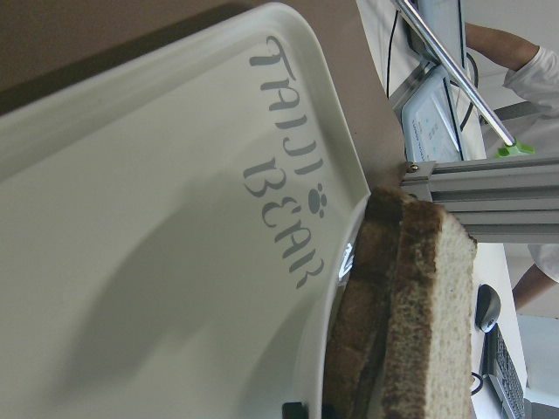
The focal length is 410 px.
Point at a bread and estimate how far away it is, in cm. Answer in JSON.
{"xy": [410, 277], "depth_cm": 13.6}
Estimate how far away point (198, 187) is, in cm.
17.3
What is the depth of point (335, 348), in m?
0.148
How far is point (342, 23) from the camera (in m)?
0.270
